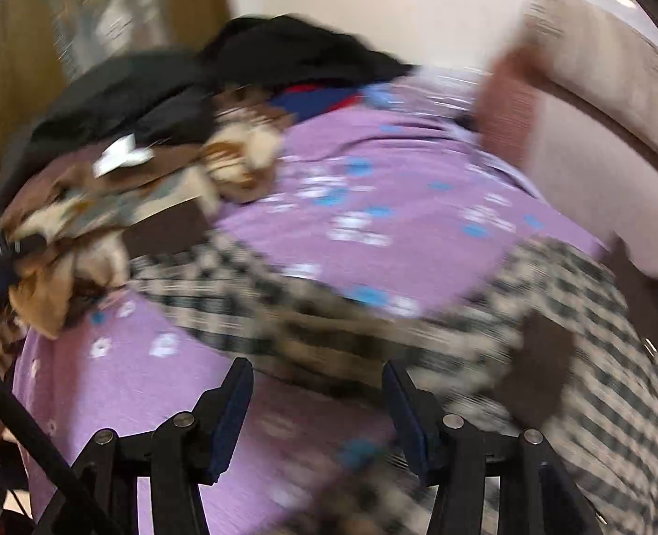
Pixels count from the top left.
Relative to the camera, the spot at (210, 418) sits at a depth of 72 mm.
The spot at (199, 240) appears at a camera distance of 270 mm.
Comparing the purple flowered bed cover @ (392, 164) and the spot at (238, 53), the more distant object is the spot at (238, 53).
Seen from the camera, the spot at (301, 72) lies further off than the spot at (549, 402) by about 332 mm.
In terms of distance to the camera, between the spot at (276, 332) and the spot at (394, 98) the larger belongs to the spot at (394, 98).
